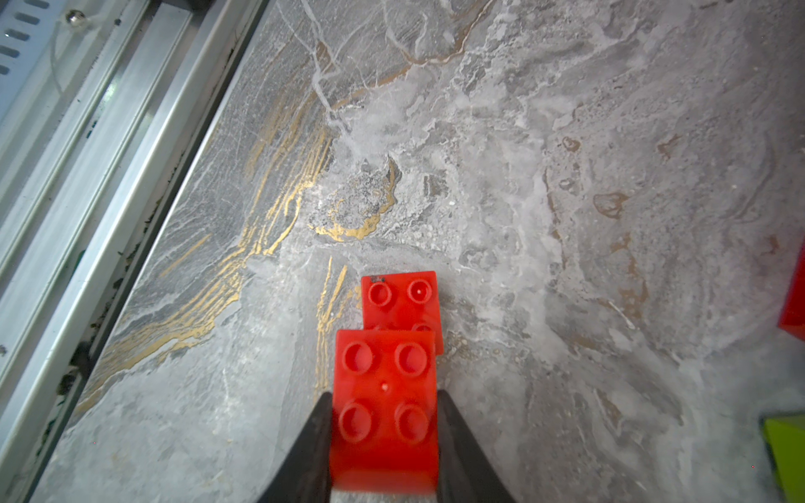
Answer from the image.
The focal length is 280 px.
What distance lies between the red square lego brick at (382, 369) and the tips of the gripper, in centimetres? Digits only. 2.0
